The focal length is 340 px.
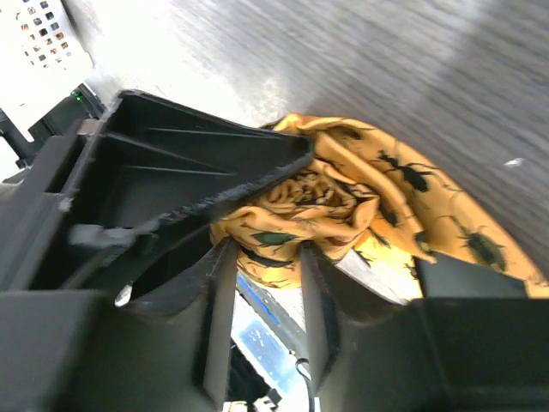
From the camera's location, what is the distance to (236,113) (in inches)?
7.82

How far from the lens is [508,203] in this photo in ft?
0.331

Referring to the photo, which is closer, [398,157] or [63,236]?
[63,236]

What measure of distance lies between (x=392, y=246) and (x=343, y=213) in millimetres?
27

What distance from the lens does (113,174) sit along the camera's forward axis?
0.404 feet

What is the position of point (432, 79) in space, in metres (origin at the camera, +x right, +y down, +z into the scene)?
(0.046, -0.037, 0.097)

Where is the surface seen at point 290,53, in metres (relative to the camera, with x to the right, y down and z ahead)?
(0.006, -0.062, 0.136)

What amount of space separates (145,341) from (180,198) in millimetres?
83

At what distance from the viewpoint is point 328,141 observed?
0.132m

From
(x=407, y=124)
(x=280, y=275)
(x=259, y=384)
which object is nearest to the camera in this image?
(x=407, y=124)

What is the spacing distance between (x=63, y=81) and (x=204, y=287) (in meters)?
0.397

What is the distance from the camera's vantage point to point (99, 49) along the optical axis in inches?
13.59

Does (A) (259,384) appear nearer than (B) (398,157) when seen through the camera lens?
No

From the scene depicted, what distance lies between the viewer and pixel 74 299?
0.115ft

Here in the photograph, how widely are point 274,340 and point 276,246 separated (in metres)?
0.379

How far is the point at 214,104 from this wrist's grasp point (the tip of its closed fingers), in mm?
111

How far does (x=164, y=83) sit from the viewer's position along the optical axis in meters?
0.259

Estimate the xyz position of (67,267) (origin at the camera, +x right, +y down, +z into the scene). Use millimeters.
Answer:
(-62, 18, 99)

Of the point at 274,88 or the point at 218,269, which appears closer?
the point at 218,269

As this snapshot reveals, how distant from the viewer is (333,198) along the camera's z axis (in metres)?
0.135

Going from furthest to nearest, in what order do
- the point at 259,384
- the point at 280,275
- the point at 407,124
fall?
the point at 259,384
the point at 280,275
the point at 407,124

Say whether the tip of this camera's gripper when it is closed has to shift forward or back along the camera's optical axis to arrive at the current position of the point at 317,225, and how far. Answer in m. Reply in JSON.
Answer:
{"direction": "back", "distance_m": 0.024}

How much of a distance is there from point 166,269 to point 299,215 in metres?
0.073

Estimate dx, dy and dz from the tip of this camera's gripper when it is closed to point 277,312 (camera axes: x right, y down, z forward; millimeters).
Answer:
(5, 104, 235)

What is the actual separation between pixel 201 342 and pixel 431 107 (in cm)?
9.3

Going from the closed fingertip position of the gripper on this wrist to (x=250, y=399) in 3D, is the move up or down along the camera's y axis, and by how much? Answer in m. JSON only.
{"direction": "down", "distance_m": 0.507}

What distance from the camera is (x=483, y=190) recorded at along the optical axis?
0.105 metres
